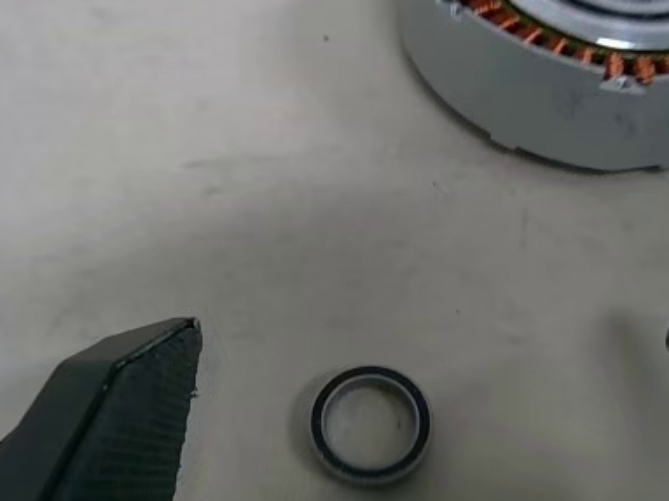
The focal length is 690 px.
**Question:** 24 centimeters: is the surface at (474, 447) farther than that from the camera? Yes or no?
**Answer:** no

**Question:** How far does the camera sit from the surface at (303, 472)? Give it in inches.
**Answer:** roughly 4.1 inches

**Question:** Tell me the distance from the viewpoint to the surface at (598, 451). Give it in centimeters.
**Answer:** roughly 10.3 centimeters

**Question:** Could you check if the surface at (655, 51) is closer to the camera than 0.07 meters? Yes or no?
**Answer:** no

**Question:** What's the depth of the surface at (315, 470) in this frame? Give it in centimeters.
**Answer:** roughly 10.5 centimeters

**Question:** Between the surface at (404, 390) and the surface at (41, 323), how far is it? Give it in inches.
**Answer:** roughly 2.5 inches

